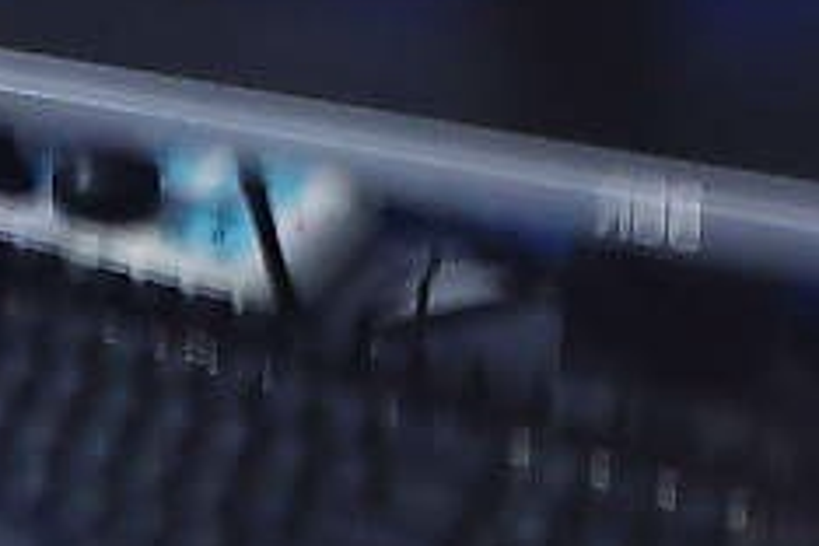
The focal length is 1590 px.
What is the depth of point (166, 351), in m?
0.48
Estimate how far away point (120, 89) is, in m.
0.41
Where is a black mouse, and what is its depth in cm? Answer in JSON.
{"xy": [103, 183], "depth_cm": 55.8}
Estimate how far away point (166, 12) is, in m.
0.39
